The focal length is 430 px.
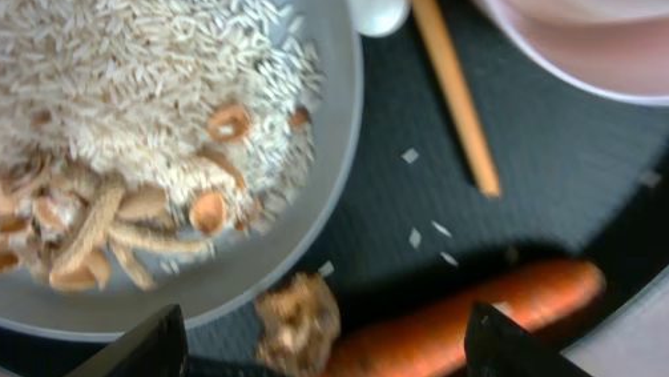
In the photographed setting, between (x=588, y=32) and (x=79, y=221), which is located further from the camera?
(x=79, y=221)

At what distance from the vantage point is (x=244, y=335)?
0.191 m

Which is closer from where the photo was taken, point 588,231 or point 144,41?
point 144,41

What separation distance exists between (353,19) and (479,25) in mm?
46

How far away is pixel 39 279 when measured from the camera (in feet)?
0.532

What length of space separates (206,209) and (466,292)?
11.3 centimetres

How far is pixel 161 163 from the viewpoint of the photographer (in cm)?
15.4

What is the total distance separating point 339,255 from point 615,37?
121 mm

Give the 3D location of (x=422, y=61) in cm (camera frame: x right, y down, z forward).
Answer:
(3.1, -4.5, 15.3)

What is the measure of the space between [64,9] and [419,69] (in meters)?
0.120

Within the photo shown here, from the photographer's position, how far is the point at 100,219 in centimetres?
14.9

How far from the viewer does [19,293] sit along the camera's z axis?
0.158 metres

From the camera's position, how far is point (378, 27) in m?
0.142

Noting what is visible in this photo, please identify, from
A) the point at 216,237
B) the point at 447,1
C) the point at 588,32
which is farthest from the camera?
the point at 216,237

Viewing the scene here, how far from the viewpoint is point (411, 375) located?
16.9 cm

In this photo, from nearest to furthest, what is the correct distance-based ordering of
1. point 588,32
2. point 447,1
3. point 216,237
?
point 588,32, point 447,1, point 216,237

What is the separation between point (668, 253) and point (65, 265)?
0.750ft

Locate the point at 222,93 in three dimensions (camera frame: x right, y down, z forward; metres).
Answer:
(-0.039, -0.033, 0.149)

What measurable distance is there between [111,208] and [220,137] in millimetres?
45

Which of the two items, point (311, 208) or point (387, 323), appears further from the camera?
point (387, 323)

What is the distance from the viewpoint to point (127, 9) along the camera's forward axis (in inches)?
5.39

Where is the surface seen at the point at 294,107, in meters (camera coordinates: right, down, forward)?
(-0.014, -0.029, 0.154)

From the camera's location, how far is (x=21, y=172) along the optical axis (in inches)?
5.46
